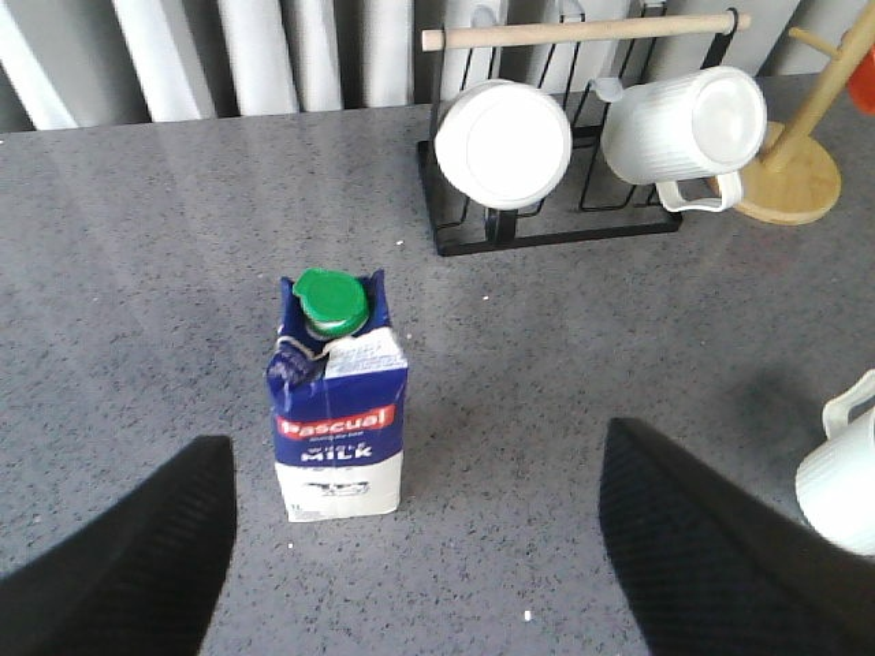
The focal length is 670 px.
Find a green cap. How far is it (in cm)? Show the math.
Position in the image: (332, 294)
Edges: (315, 268), (351, 332)
Size in the image = √((351 - 315)² + (332 - 268)²) = 73 px
True size ≈ 3.8 cm
Distance from the camera = focal length · true size / size in the image = 670 · 3.8 / 73 = 34.9 cm
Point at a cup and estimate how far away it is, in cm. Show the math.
Position in the image: (693, 126)
Edges: (602, 138), (762, 138)
Size in the image = 762 - 602 = 160 px
True size ≈ 12.2 cm
Distance from the camera = focal length · true size / size in the image = 670 · 12.2 / 160 = 51.1 cm
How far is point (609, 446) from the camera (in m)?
0.111
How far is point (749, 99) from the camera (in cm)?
48.3
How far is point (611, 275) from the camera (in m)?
0.596
